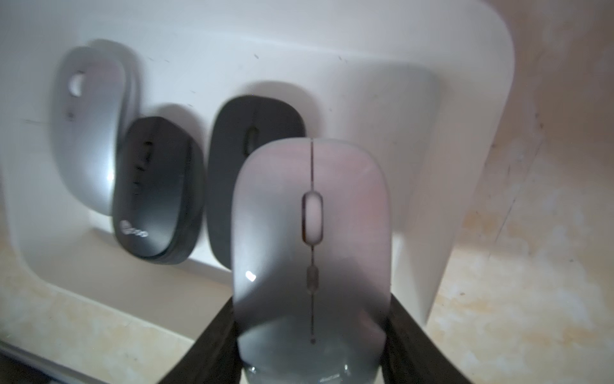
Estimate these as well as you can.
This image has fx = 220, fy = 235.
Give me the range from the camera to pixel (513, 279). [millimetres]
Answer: 132 millimetres
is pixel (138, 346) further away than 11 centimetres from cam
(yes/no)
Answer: yes
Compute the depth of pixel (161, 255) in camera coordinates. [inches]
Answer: 5.5 inches
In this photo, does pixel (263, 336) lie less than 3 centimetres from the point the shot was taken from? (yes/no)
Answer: no
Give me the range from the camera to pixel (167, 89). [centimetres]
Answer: 15.0 centimetres
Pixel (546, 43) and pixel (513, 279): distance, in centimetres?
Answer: 12.3 centimetres
